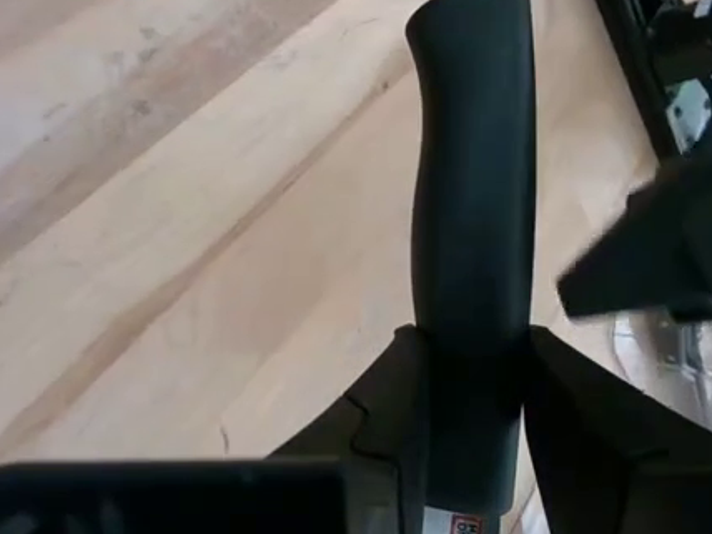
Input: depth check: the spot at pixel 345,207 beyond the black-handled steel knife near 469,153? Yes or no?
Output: Yes.
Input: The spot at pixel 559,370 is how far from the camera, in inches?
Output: Maybe 3.2 inches.
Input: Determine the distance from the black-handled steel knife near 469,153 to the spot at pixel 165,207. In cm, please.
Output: About 14.7 centimetres apart.
